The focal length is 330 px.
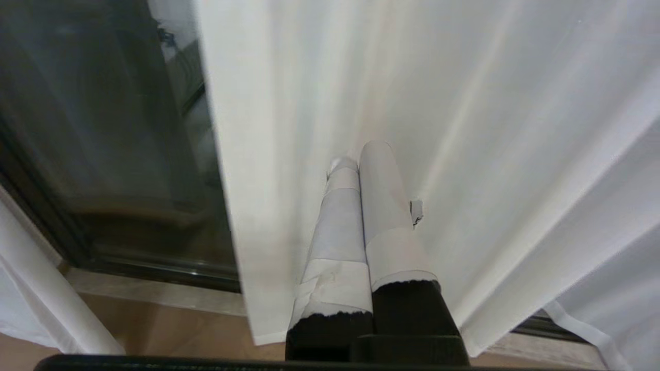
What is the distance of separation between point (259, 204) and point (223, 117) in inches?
7.47

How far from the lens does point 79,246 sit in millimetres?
1075

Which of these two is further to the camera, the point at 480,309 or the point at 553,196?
the point at 480,309

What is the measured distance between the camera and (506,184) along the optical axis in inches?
22.99

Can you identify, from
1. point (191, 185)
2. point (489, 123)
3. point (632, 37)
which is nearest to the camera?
point (632, 37)

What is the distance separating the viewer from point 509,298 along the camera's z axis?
78.9 cm

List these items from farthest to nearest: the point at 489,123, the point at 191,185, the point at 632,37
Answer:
1. the point at 191,185
2. the point at 489,123
3. the point at 632,37

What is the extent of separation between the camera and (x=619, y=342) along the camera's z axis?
100.4 centimetres

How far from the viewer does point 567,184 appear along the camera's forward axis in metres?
0.513

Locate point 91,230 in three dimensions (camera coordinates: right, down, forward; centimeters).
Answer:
(-76.8, 13.9, 104.5)

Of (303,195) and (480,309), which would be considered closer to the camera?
(303,195)

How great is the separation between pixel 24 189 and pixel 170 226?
385 mm

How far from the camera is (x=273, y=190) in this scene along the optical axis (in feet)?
1.889

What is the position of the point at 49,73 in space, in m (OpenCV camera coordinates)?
(-0.582, -0.232, 0.672)

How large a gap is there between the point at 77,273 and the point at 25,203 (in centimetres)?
33.9

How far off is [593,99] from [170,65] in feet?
2.293

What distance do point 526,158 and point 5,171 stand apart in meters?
1.205

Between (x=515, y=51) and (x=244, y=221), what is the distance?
518 mm

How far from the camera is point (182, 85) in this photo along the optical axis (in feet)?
2.161

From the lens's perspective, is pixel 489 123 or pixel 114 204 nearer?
pixel 489 123

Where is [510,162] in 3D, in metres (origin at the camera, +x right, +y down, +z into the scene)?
(0.301, -0.042, 0.560)

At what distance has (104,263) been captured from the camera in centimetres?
113.0

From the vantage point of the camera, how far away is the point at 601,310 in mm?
980
